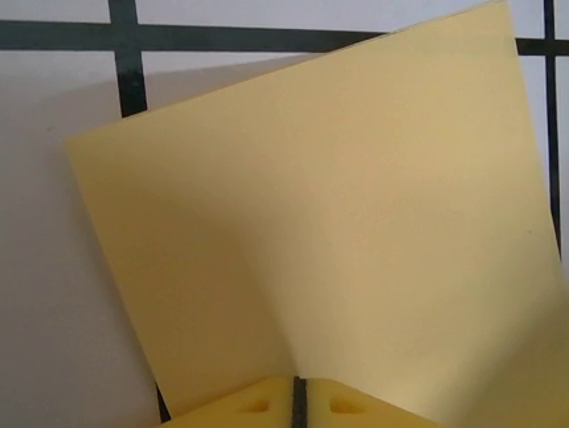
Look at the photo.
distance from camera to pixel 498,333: 119 millimeters
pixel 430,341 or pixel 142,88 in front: pixel 142,88
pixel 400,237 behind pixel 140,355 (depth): 23 millimeters
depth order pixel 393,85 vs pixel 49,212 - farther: pixel 393,85
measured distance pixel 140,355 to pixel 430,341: 60 millimeters
